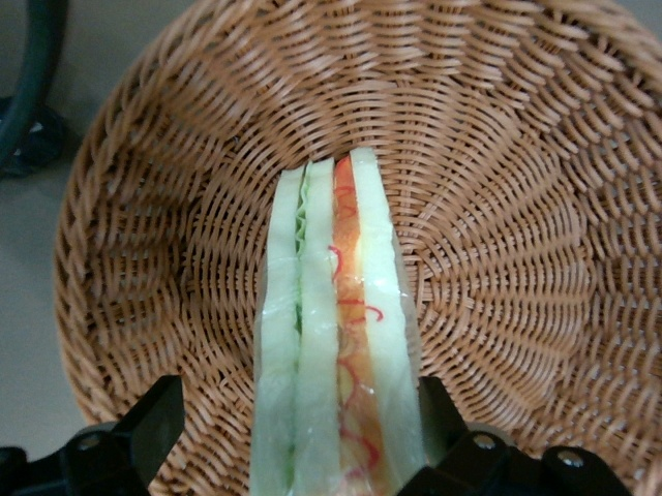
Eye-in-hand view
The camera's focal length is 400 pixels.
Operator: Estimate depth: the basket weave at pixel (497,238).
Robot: The depth is 0.204 m.
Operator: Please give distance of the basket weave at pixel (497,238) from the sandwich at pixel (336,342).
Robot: About 0.117 m apart.
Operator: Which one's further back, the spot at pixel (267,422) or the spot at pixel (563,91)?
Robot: My answer is the spot at pixel (563,91).
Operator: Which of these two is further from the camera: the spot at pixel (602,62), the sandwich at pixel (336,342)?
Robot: The spot at pixel (602,62) sits farther back.
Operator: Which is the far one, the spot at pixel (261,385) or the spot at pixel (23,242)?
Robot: The spot at pixel (23,242) is the more distant one.
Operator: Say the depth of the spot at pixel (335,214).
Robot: About 0.162 m from the camera.
